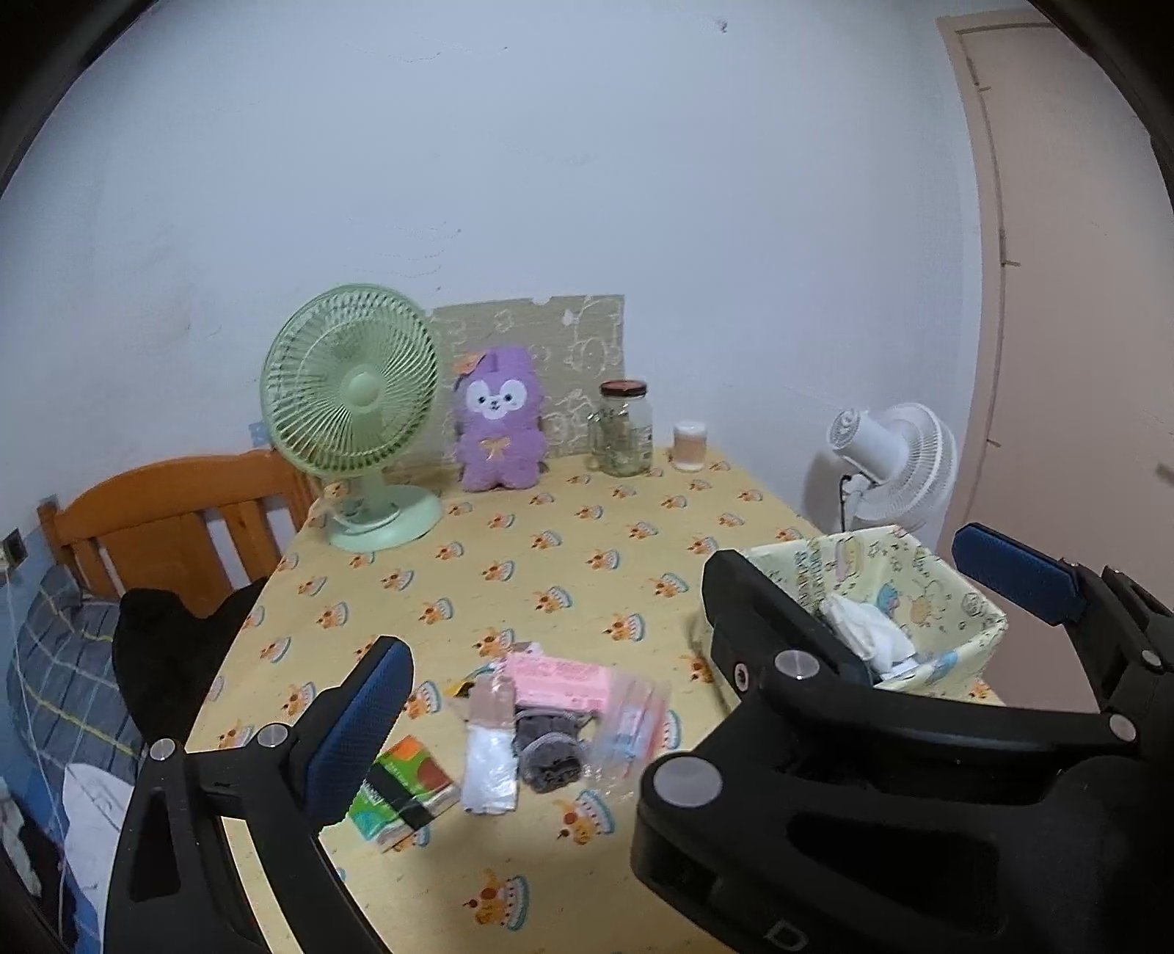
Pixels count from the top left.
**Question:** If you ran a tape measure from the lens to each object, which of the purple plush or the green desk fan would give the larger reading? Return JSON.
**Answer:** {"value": "the purple plush"}

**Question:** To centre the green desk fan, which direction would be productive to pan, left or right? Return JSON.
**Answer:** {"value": "left"}

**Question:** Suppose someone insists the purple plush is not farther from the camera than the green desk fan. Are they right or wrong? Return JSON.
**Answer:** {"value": "wrong"}

